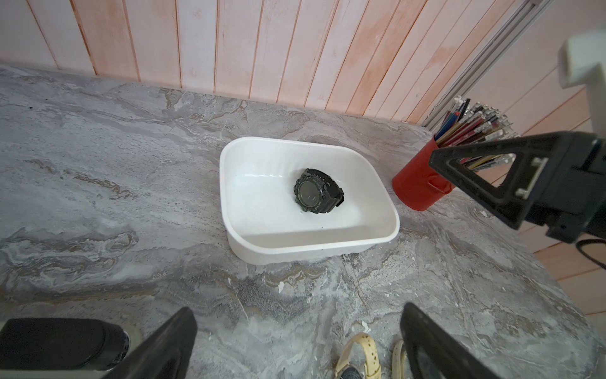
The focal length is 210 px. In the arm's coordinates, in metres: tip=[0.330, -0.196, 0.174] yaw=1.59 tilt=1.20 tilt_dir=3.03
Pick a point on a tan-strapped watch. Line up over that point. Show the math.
Tan-strapped watch: pixel (363, 338)
Going straight down, the gripper lands at: (246, 354)
Error right in the picture ~ 0.093 m
Error up in the picture ~ 0.007 m
Picture right, in the arm's axes = (cos(yaw), sin(yaw)) = (cos(1.59), sin(1.59)) = (-0.019, 1.000)
Picture up, in the arm's axes = (-sin(yaw), cos(yaw)) = (-1.000, -0.019)
Move = error right * picture right + error up * picture up = 0.093 * (-0.019, 1.000) + 0.007 * (-1.000, -0.019) = (-0.009, 0.093) m
Target = tip + move = (0.330, -0.196) + (-0.009, 0.093) = (0.321, -0.103) m
Length of the move = sqrt((-0.009)**2 + 0.093**2) = 0.093 m
Lined up to begin with (within 0.02 m)? 0.093 >= 0.02, so no
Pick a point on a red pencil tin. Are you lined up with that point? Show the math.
Red pencil tin: pixel (419, 186)
Going straight down, the gripper lands at: (246, 354)
Error right in the picture ~ 0.276 m
Error up in the picture ~ 0.242 m
Picture right, in the arm's axes = (cos(yaw), sin(yaw)) = (cos(1.59), sin(1.59)) = (-0.019, 1.000)
Picture up, in the arm's axes = (-sin(yaw), cos(yaw)) = (-1.000, -0.019)
Move = error right * picture right + error up * picture up = 0.276 * (-0.019, 1.000) + 0.242 * (-1.000, -0.019) = (-0.247, 0.271) m
Target = tip + move = (0.330, -0.196) + (-0.247, 0.271) = (0.083, 0.075) m
Length of the move = sqrt((-0.247)**2 + 0.271**2) = 0.367 m
Lined up (within 0.02 m)? 0.367 >= 0.02, so no
